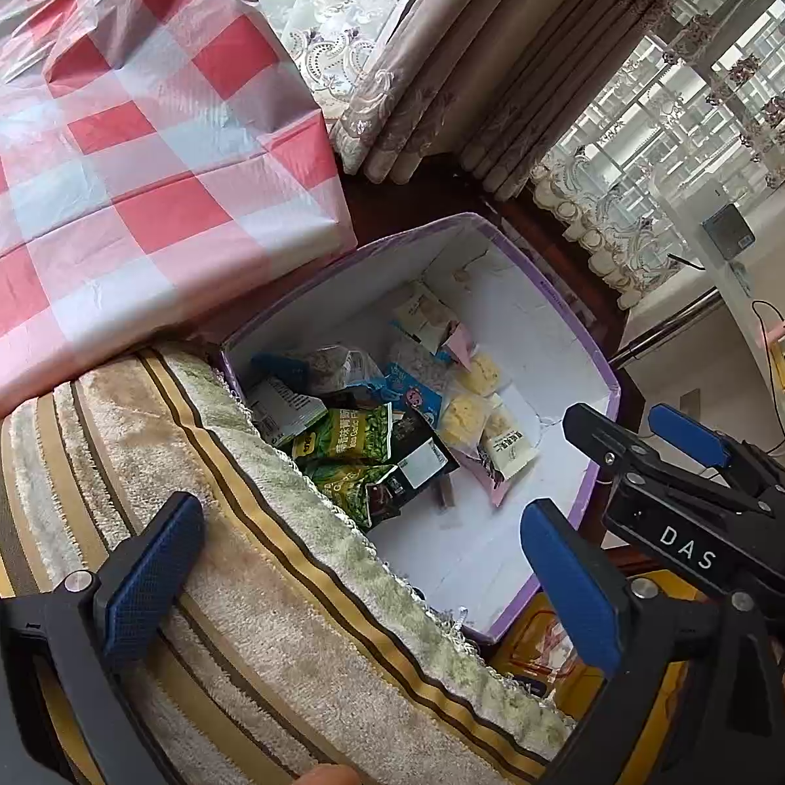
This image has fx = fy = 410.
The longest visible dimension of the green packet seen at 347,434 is 65 millimeters.
